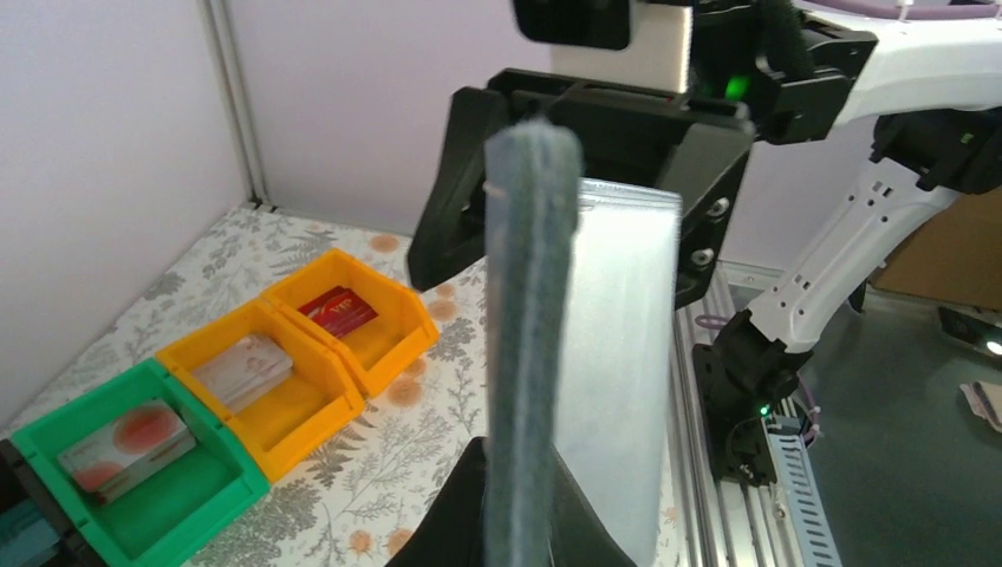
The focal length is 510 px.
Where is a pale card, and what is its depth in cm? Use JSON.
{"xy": [242, 367], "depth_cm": 56.1}
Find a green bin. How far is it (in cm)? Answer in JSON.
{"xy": [177, 502], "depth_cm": 48.5}
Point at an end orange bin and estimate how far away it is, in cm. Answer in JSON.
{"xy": [396, 337], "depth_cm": 65.9}
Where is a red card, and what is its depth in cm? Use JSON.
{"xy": [338, 311], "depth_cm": 65.6}
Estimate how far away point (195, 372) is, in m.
0.546
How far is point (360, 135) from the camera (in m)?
0.808
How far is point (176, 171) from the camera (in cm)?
70.5
